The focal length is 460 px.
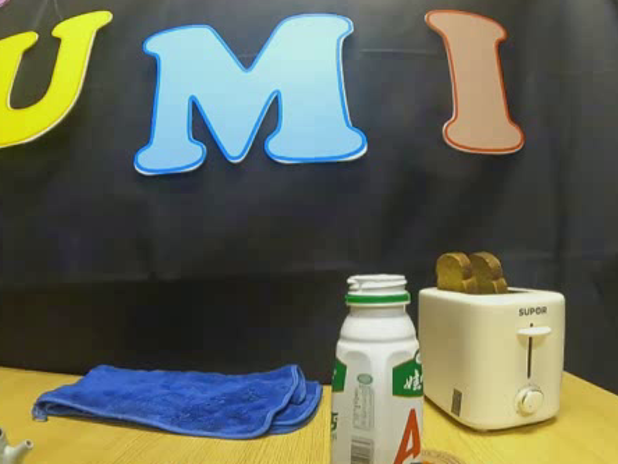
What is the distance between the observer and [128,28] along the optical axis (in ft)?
2.251

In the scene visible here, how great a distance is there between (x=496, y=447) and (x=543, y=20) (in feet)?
2.711

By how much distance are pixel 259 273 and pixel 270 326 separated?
9.0 centimetres

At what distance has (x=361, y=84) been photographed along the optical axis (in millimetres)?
662

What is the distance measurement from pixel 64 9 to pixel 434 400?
1.031m

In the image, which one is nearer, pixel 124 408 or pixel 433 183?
pixel 124 408

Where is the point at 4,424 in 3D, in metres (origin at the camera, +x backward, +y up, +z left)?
(-0.399, -0.253, 0.374)

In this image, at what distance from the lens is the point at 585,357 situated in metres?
0.611

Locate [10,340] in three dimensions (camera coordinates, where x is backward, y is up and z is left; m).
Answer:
(-0.647, -0.206, 0.541)

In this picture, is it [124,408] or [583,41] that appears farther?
[583,41]

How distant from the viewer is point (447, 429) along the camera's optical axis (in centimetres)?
42.9

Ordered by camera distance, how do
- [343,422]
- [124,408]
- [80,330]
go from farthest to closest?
[80,330], [124,408], [343,422]

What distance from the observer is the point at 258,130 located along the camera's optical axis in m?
0.648

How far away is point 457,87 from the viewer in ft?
2.185

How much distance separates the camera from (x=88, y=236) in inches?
25.40

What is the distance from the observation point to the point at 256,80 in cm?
65.7

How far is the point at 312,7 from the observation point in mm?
682

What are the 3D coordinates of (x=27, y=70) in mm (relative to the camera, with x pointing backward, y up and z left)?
(-684, 376, 537)

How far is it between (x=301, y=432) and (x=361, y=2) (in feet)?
2.490

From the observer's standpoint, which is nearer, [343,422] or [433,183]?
[343,422]

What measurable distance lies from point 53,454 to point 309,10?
80.9 cm

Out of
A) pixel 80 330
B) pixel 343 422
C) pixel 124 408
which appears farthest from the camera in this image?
pixel 80 330

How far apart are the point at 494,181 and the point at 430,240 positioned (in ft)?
0.505
